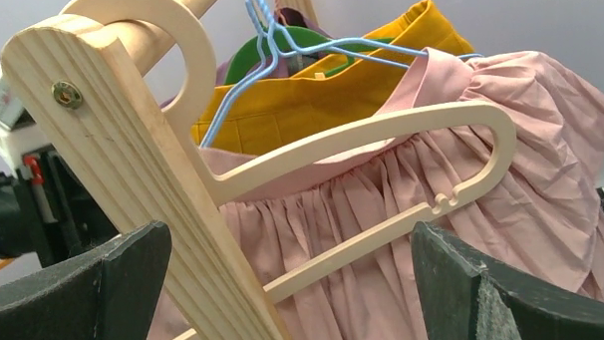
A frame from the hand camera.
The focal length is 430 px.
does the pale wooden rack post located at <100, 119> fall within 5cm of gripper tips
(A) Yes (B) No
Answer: (B) No
